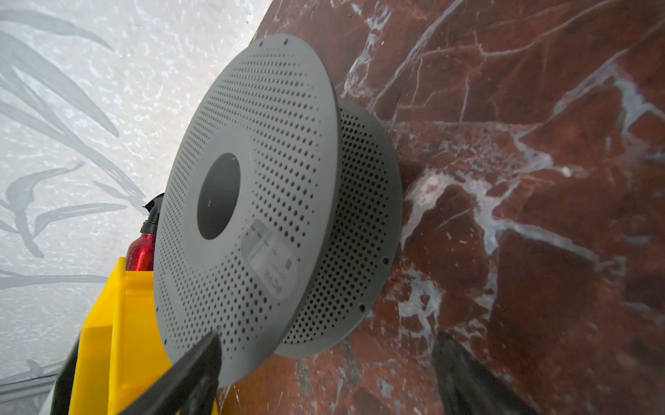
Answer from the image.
How far away from the viewer does the label at x=269, y=258 sit in inches?
=> ~4.1 inches
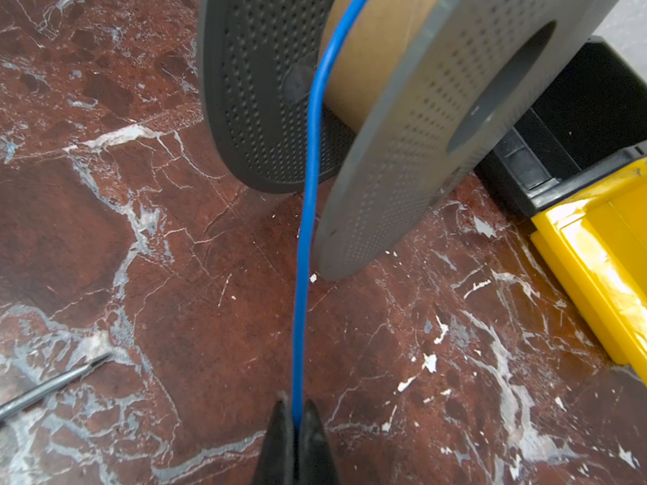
How far away from the viewer does pixel x=45, y=132 sit in inches?
=> ~6.6 inches
